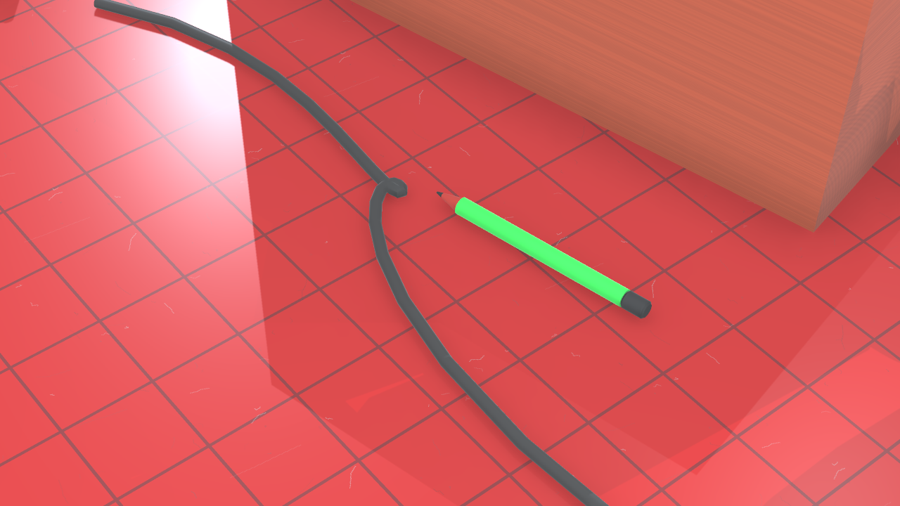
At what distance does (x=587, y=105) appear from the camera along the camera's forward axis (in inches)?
32.88

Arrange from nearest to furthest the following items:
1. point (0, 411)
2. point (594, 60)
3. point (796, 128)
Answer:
1. point (0, 411)
2. point (796, 128)
3. point (594, 60)

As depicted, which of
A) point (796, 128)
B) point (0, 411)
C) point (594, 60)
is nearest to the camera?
point (0, 411)

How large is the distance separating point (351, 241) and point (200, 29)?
0.589ft

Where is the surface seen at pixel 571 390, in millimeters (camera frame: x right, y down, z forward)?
(54, 61, 711)

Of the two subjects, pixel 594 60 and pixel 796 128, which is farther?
pixel 594 60

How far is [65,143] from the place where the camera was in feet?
2.685

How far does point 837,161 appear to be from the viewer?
29.90 inches

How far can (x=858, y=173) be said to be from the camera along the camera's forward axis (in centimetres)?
80.4

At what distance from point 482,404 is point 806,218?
0.655 feet

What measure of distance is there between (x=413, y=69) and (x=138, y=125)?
0.151 metres

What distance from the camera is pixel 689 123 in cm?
79.6

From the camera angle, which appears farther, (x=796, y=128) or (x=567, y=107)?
(x=567, y=107)

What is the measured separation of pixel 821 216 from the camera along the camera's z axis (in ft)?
2.570

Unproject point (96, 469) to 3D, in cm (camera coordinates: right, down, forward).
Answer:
(-14.9, 9.1, 67.5)

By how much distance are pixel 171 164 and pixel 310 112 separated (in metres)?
0.078

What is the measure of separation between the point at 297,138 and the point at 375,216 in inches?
3.02

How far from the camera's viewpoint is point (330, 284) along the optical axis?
75.3 cm

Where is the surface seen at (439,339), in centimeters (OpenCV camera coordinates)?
(-0.5, 4.0, 73.1)

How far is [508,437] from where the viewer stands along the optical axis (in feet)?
2.259

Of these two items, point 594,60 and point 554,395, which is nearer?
point 554,395

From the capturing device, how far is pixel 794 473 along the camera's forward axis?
2.238 feet

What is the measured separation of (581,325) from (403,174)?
131 millimetres
